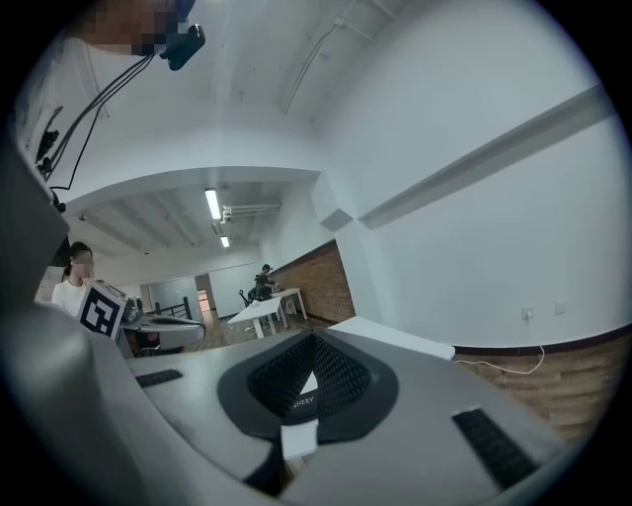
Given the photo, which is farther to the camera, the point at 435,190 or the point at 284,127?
the point at 284,127

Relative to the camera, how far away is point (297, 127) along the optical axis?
152.9 cm

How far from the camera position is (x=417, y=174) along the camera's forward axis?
89.4 centimetres

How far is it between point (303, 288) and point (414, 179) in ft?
9.35

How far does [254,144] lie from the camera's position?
1220mm

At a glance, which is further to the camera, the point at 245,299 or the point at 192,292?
the point at 192,292

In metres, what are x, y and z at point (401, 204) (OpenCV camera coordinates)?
(0.763, -0.430, 1.195)

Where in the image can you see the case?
(301, 402)

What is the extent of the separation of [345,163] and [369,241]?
87.1cm

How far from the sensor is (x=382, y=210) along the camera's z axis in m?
1.35

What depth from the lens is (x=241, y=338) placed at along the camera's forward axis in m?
2.73

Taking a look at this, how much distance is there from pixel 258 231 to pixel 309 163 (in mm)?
4178

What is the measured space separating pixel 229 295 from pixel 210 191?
435.8 cm

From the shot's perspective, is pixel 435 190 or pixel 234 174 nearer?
pixel 435 190

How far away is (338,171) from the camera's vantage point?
1.54m

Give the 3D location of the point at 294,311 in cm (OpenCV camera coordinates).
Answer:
(-56.4, 158.3, 378.5)

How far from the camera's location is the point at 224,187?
2.64m

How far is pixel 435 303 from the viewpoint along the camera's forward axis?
1.04 metres
